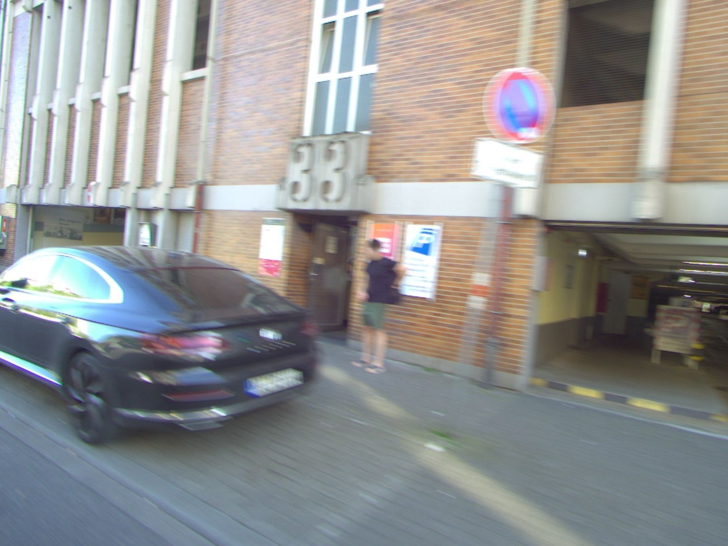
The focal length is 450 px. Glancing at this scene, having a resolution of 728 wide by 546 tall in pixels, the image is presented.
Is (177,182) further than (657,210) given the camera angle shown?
Yes

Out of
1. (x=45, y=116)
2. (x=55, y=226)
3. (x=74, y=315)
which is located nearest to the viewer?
(x=74, y=315)

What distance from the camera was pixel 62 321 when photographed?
3.65m

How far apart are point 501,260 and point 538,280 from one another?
0.56 metres

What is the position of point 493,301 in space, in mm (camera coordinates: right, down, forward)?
(1688, 359, 5731)

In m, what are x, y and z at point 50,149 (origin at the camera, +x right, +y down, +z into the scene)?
(-9.03, -3.44, 13.58)

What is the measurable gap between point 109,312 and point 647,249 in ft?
28.8

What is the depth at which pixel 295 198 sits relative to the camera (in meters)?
7.63

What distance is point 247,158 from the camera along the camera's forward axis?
867 centimetres

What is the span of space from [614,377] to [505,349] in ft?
7.09

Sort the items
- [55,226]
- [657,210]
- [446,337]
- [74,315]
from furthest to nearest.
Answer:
[55,226] > [446,337] > [657,210] > [74,315]

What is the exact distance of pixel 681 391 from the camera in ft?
19.8

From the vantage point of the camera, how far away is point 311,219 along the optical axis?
8.31m

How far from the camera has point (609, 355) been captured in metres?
9.18

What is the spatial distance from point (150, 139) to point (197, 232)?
3.27 meters

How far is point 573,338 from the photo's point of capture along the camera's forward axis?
406 inches

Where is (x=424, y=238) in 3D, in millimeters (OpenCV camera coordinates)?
(890, -483, 6475)

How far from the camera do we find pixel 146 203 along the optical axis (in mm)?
10788

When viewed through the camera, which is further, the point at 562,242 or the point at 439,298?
the point at 562,242

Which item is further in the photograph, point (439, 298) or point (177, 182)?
point (177, 182)

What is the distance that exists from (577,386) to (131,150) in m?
10.5

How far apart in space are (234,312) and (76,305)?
4.47 feet

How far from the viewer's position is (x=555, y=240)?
24.7 ft
